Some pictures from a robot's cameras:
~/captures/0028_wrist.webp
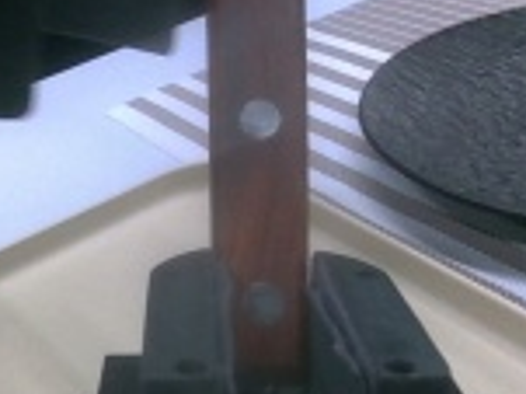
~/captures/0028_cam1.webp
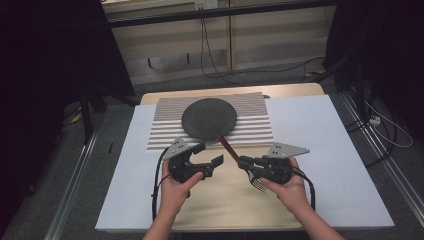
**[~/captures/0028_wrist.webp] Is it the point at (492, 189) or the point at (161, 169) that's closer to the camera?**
It's the point at (492, 189).

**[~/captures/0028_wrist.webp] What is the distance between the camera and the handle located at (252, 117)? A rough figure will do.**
9 centimeters or so.

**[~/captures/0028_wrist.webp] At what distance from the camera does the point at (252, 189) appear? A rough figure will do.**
Depth: 9 centimeters.

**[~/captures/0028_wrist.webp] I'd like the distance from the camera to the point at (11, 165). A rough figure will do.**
Somewhere near 40 centimeters.

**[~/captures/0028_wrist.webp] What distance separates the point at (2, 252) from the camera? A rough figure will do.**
Maybe 30 centimeters.

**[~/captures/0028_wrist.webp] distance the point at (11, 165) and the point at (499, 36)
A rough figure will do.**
Looks like 26 centimeters.

